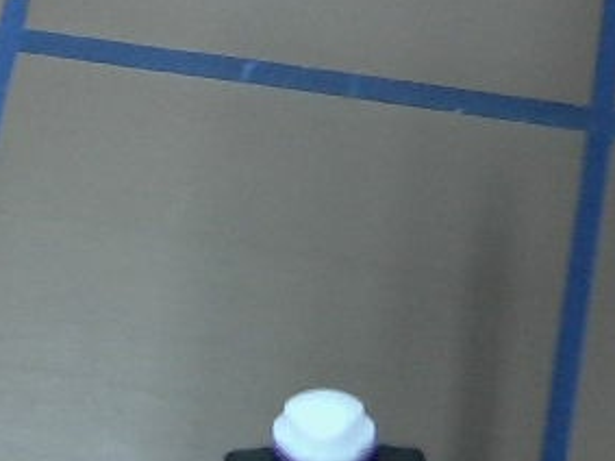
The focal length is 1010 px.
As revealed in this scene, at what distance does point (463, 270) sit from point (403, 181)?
0.136ft

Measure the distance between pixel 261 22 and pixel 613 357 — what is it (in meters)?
0.19

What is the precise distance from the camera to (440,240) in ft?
1.31

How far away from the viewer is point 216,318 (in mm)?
396

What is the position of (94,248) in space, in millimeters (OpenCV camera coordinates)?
(-85, 7, 398)

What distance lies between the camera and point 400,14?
405 mm

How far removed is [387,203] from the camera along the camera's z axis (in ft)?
1.31

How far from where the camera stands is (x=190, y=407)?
0.39 meters

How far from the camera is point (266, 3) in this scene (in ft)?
1.33

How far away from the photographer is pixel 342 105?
0.40m

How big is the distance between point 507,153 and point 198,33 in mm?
132

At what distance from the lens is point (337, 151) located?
15.78 inches

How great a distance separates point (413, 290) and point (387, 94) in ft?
0.26

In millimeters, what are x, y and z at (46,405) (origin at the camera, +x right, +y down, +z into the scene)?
(-102, 68, 393)

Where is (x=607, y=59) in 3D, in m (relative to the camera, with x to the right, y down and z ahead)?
(0.119, -0.068, 0.404)

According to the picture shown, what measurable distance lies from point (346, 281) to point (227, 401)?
6.5 centimetres

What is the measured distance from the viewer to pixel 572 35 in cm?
40.4

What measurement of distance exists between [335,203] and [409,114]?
0.05 meters
